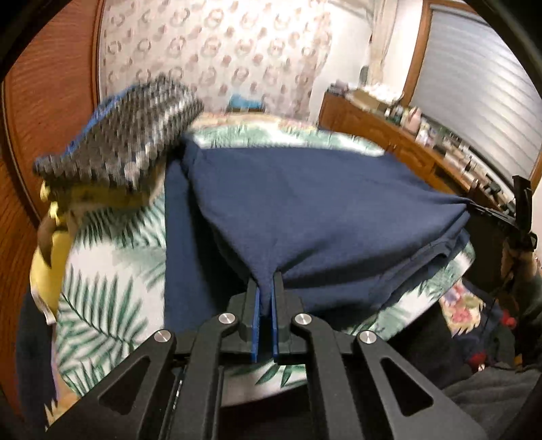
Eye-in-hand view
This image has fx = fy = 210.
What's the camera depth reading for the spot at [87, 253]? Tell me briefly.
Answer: 0.153 metres from the camera.
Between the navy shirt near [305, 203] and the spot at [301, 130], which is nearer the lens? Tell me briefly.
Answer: the navy shirt near [305, 203]
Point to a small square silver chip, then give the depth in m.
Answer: This photo doesn't show any small square silver chip.
